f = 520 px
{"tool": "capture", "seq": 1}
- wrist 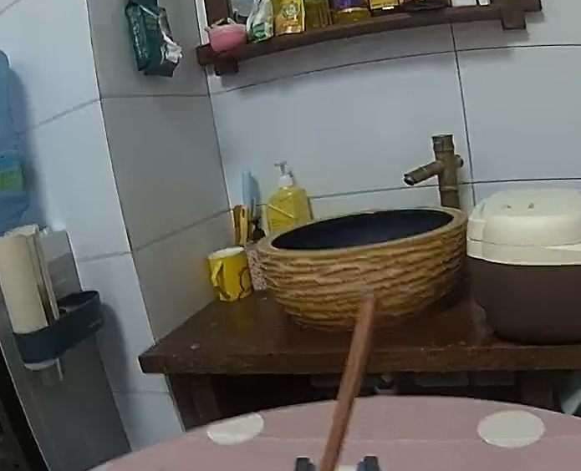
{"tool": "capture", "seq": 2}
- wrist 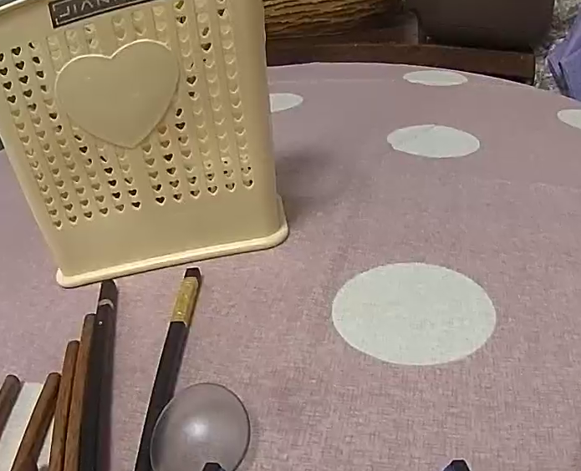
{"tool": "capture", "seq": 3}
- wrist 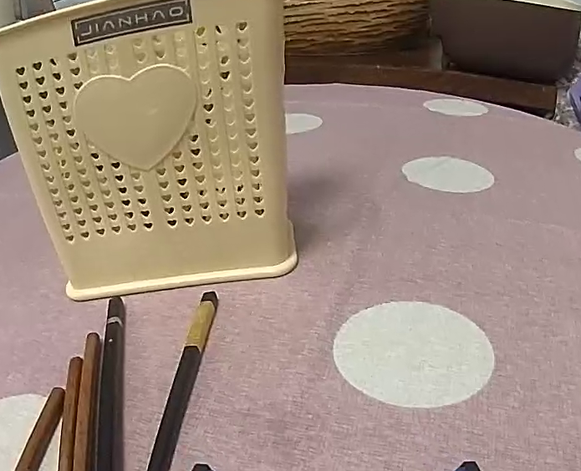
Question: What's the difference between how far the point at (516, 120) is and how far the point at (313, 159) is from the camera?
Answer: 0.086 m.

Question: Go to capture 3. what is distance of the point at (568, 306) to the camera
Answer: 0.236 m.

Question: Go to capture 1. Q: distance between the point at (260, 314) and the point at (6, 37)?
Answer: 0.837 m.

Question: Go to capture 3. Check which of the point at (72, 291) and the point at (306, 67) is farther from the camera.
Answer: The point at (306, 67).

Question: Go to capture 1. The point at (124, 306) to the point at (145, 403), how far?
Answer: 0.223 m.

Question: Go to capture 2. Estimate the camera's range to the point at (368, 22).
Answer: 0.850 m.

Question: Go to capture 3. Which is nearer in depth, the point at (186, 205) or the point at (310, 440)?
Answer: The point at (310, 440).

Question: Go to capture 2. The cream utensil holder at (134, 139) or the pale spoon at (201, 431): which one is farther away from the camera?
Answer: The cream utensil holder.

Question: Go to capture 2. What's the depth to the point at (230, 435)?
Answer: 0.162 m.

